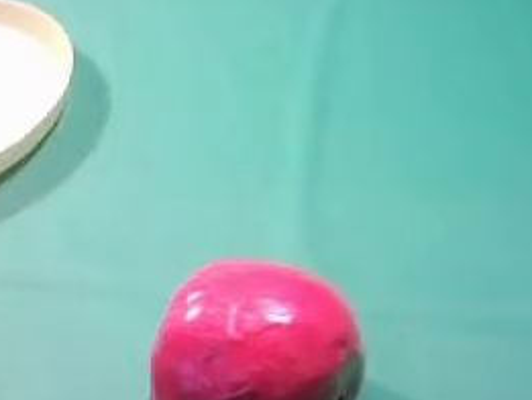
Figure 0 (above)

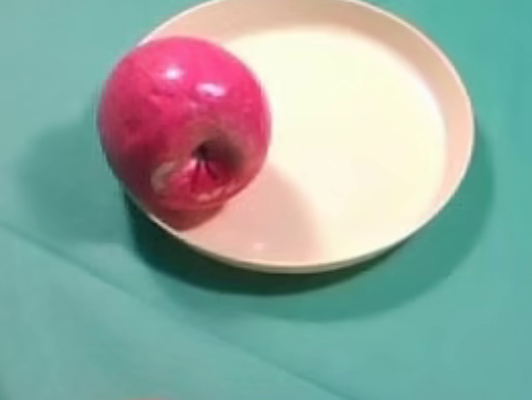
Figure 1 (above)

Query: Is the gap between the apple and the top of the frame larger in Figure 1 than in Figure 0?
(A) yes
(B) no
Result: (B)
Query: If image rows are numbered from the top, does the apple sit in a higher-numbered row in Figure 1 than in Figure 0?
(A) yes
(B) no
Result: (B)
